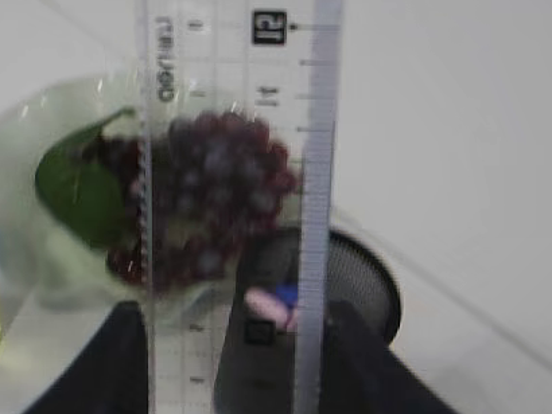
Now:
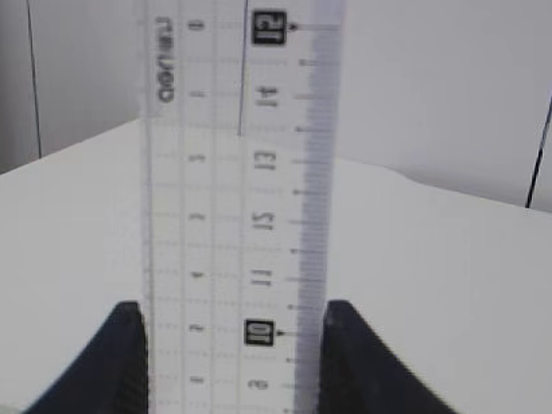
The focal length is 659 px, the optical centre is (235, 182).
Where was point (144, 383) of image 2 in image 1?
on the gripper
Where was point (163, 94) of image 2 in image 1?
moved
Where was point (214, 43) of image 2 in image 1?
moved
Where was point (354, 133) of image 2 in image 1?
out of view
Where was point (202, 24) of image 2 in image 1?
moved
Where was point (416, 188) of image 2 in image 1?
out of view
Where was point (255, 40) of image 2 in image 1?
moved
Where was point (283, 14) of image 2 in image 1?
moved
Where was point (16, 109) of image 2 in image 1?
out of view
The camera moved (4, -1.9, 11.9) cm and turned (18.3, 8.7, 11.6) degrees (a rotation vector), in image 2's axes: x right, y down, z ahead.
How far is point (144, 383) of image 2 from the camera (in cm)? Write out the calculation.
In image 1: it moves with the camera, so can't triangulate
Depth: about 10.7 cm
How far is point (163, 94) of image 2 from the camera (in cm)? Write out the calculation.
In image 1: it moved, so can't triangulate
Depth: about 10.6 cm
